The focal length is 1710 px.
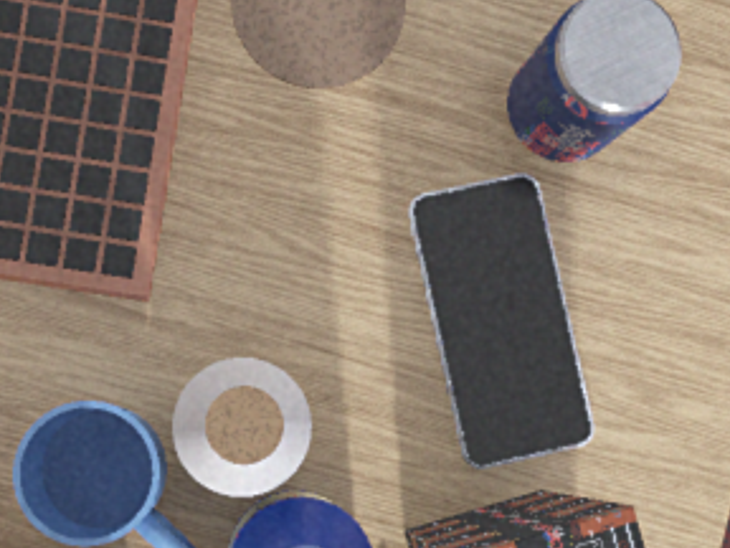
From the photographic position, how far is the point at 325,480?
0.878m

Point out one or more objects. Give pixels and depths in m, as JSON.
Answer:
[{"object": "bottle", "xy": [242, 427], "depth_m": 0.647}]

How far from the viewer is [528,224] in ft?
2.922

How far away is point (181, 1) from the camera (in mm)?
881

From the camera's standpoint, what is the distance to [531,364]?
0.884 metres

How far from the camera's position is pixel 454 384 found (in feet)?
2.886

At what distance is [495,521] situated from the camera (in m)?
0.784

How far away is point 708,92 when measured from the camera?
2.998ft

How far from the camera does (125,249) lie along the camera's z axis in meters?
0.864
